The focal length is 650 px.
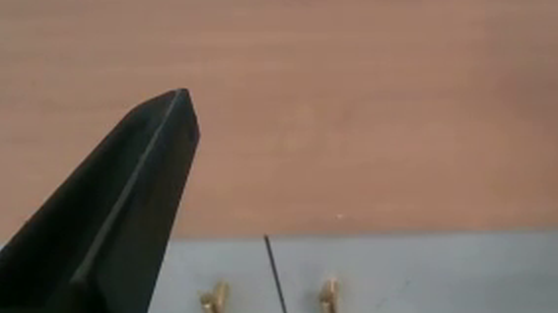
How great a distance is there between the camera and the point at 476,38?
0.506 meters

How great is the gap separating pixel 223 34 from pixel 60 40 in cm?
13.6

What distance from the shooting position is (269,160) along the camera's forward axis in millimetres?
432

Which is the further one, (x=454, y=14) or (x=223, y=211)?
(x=454, y=14)

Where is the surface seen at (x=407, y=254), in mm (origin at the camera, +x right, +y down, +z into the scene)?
(85, 65, 420)

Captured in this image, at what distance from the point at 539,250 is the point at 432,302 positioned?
3.63 inches

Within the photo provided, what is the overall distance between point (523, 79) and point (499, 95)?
0.091 feet

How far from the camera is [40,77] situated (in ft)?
1.754

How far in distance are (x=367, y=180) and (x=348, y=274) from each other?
0.074 m

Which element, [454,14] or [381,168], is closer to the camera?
[381,168]

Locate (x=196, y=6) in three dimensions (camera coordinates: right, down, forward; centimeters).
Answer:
(-7.1, -13.4, 59.0)

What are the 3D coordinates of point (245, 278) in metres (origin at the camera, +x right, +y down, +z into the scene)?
(-0.021, 0.082, 0.449)

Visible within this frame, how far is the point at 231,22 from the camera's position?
22.18 inches

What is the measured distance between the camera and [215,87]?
49.8 cm

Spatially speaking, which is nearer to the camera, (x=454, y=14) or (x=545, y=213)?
(x=545, y=213)

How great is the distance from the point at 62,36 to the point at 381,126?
0.971 ft

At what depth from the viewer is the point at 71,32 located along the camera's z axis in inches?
22.84

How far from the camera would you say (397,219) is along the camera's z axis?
1.253 ft

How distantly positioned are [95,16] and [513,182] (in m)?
0.394

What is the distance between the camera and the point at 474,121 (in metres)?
0.434

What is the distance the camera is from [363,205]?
392 mm
